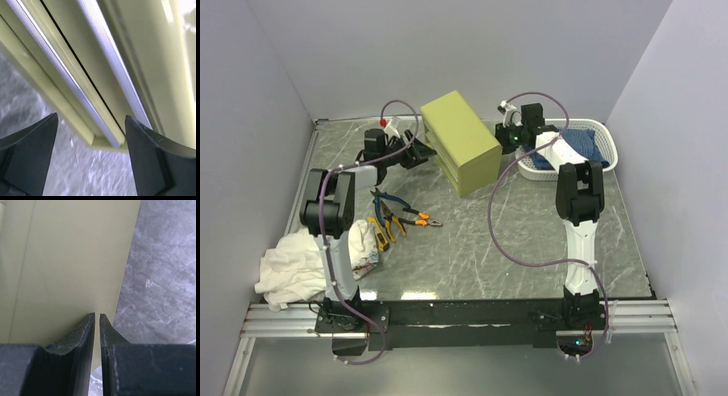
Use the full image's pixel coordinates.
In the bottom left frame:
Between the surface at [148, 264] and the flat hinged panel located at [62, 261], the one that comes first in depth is the flat hinged panel located at [62, 261].
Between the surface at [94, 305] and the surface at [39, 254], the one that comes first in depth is the surface at [39, 254].
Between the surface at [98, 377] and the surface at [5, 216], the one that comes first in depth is the surface at [5, 216].
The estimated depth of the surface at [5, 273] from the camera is 7 centimetres.
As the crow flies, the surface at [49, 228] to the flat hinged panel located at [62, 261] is 2 centimetres.
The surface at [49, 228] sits 9 centimetres from the camera.
